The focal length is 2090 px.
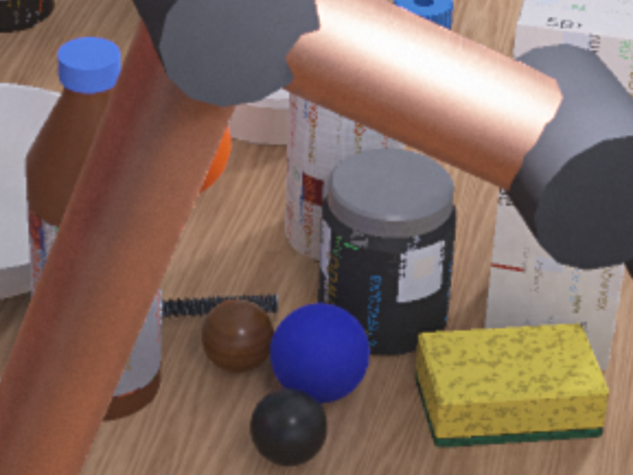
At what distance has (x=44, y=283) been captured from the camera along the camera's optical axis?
0.750 meters

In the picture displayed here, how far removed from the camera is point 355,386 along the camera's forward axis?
3.608 feet

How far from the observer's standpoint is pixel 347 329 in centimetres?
108.9

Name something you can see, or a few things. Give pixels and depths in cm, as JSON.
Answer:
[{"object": "ball", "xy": [288, 427], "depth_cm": 104.9}]

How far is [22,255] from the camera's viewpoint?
3.944 ft

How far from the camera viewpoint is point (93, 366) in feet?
2.474

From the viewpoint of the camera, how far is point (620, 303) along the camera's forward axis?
1194mm

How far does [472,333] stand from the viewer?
111.6cm

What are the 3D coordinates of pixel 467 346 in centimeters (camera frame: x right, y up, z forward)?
(7.9, -5.7, 110.7)

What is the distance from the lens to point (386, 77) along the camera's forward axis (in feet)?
2.270
